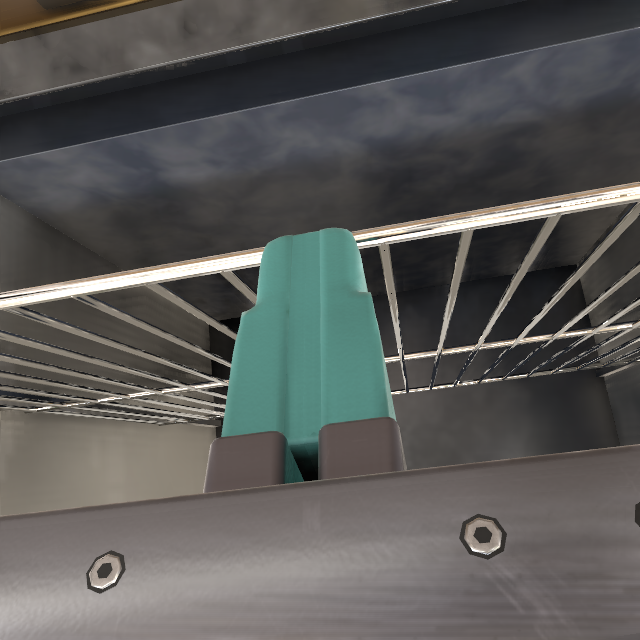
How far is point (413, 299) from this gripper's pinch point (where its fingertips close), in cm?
79.4

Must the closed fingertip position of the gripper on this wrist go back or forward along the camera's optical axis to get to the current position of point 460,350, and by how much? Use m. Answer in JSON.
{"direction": "forward", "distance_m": 0.283}

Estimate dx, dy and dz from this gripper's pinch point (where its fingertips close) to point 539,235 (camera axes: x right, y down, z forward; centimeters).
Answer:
(7.5, -2.4, 6.3)

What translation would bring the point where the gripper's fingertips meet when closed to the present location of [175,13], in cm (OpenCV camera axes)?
(-9.5, -19.4, 23.2)

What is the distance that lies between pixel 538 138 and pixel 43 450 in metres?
0.514

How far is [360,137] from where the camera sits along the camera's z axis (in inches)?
18.07

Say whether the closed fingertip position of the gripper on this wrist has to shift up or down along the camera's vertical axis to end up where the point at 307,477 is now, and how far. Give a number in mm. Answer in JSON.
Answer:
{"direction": "down", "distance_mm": 31}

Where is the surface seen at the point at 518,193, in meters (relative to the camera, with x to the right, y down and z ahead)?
(0.213, -0.136, 0.599)

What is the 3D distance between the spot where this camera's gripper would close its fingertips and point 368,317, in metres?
0.037

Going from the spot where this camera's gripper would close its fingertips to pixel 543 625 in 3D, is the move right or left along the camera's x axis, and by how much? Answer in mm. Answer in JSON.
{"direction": "right", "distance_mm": 20}

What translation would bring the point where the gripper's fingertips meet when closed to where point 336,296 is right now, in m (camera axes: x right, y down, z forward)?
(0.002, 0.001, -0.031)

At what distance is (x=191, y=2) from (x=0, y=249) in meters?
0.262

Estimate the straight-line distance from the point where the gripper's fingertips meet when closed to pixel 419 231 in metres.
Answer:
0.061

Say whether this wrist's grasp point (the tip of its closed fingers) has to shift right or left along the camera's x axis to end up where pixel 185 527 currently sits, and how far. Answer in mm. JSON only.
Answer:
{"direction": "left", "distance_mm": 17}

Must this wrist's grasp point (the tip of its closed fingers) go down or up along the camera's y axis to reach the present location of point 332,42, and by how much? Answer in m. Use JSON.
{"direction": "up", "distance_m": 0.186}

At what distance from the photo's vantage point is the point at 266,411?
85 mm

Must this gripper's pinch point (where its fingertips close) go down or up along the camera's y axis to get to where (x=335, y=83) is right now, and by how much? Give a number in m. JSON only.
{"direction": "up", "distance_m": 0.163}

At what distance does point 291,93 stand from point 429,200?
0.771ft

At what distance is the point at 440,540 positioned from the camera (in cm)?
6.0

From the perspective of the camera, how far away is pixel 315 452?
0.083 meters
